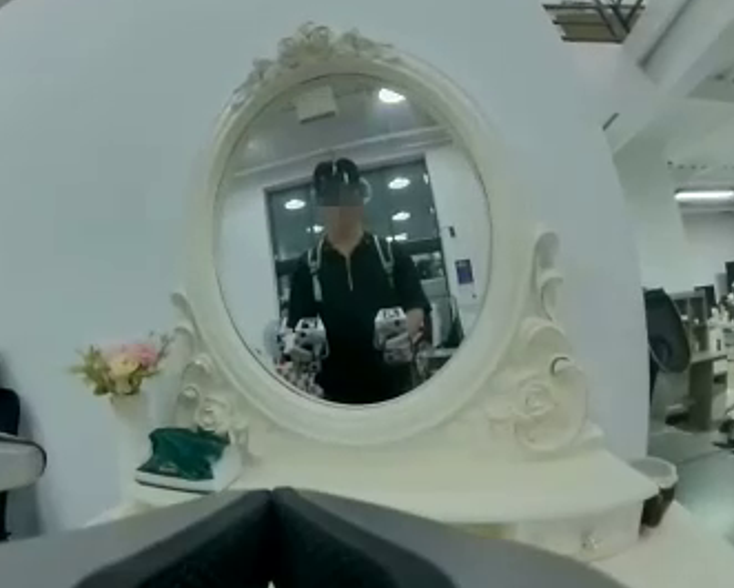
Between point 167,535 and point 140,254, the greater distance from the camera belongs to point 140,254.
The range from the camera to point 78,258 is 0.582 meters.
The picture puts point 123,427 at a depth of 0.461 meters.
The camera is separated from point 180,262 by 0.544 meters.
